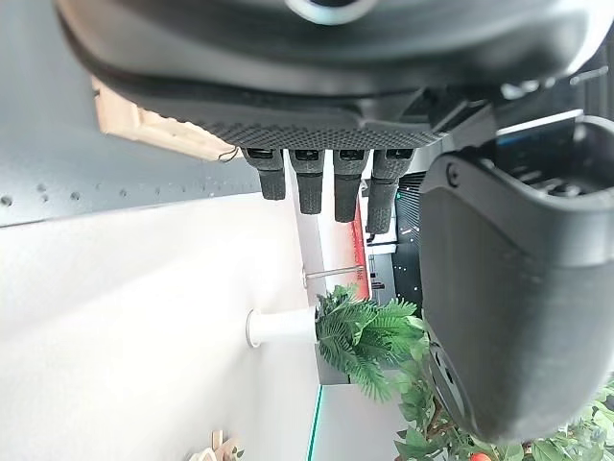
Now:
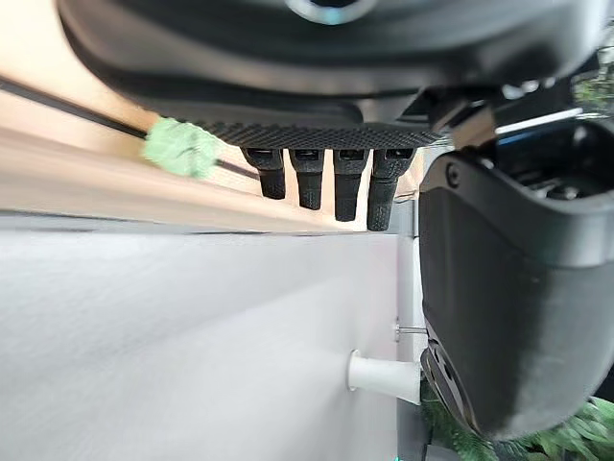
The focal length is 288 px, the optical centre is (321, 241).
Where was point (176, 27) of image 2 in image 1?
on the gripper
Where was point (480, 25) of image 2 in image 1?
on the gripper
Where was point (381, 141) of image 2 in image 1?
on the gripper
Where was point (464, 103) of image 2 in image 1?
on the gripper
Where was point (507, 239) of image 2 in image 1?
on the gripper
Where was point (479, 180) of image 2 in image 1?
on the gripper
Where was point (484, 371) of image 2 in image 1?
on the gripper
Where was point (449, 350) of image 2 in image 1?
on the gripper
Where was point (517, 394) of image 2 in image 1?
on the gripper
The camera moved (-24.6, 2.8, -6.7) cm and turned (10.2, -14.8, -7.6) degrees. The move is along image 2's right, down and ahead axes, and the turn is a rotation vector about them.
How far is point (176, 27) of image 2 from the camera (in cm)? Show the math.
Match in image 1: it moves with the camera, so can't triangulate
Depth by eye ≈ 4.6 cm
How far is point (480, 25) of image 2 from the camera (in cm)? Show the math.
Match in image 1: it moves with the camera, so can't triangulate
Depth by eye ≈ 4.3 cm
